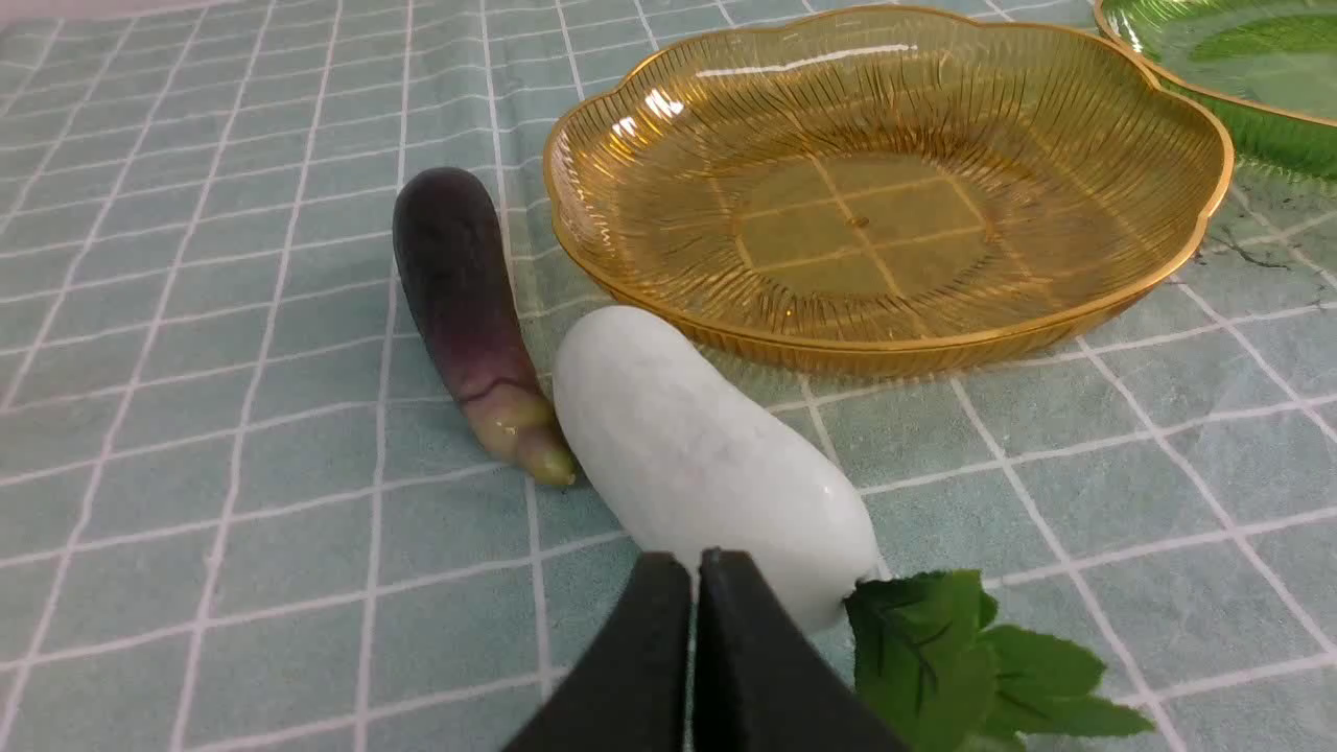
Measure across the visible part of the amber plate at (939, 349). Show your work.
Physical size ≈ 23.6 cm
Edge pixels: (561, 245), (1229, 134)
Size in pixels = √((1229 − 561)² + (245 − 134)²) = 677 px
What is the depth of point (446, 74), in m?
0.534
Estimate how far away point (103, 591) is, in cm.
28.0
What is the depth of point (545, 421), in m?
0.279
